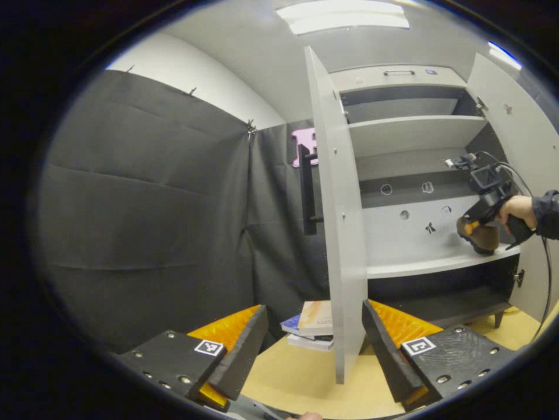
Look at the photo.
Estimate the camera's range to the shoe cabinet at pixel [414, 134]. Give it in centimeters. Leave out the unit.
45.2

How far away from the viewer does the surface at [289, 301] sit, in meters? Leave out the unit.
1.061

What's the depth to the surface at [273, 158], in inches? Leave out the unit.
50.4

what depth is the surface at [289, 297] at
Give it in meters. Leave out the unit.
1.065

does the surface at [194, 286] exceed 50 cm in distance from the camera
Yes

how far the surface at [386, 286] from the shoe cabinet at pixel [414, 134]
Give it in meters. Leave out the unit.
0.626

